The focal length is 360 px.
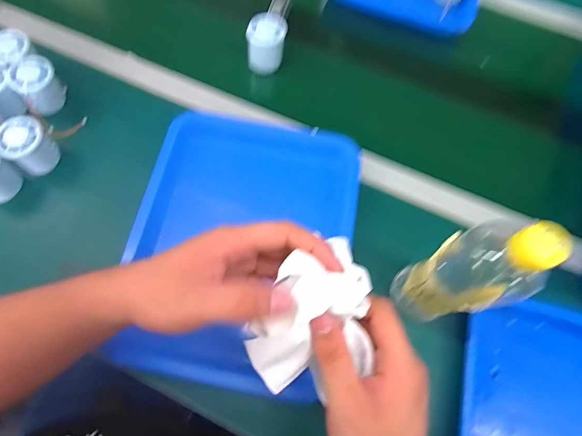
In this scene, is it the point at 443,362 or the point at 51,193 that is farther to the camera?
the point at 51,193

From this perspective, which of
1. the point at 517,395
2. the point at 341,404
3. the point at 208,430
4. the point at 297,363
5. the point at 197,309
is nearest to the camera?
the point at 197,309

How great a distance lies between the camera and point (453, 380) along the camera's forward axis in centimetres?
41.5

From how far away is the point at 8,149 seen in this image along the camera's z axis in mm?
426

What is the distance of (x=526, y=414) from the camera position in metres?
0.42

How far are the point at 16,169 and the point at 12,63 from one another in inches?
6.11

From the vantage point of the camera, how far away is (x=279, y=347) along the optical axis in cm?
25.3

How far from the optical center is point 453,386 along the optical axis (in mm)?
413

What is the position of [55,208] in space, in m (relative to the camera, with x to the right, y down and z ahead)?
(-0.500, -0.019, 0.727)

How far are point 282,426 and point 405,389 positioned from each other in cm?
23.5

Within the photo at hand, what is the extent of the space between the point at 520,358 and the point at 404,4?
2.102 feet

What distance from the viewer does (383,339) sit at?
252 mm

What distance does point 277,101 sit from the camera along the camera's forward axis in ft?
4.18

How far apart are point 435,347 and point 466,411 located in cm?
7.1

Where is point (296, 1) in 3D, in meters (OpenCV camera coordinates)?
(0.013, -0.640, 1.061)

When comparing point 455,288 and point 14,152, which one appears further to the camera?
point 14,152

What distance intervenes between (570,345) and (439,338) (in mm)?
155

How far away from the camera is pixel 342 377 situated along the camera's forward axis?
9.57 inches

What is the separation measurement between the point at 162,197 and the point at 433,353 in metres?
0.39

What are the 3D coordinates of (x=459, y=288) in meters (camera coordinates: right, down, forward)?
(0.150, 0.064, 0.334)

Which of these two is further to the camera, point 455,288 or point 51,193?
point 51,193

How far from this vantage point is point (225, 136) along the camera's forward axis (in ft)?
1.71

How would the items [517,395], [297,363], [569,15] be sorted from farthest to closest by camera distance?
[569,15] → [517,395] → [297,363]
